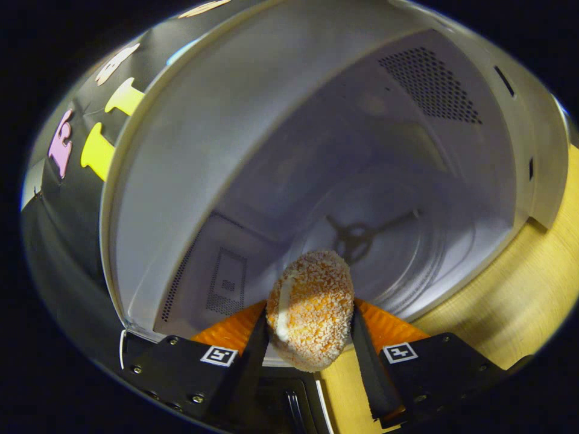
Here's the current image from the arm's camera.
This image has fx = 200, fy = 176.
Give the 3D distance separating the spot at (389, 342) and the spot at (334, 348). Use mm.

35 mm

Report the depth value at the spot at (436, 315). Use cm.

13.6 cm

